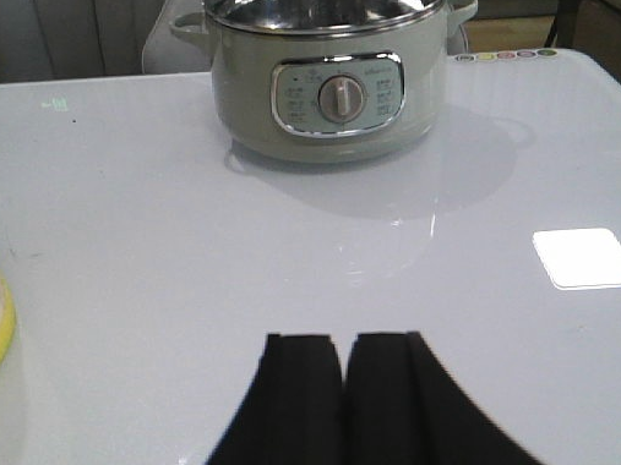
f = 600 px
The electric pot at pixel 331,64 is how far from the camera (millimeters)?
~513 millimeters
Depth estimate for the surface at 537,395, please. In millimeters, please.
~362 millimeters
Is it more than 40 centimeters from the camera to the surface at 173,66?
Yes
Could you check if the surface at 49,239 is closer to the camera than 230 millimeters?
No
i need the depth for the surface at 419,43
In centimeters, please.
~54.2 centimeters
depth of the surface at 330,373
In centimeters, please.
~10.4 centimeters
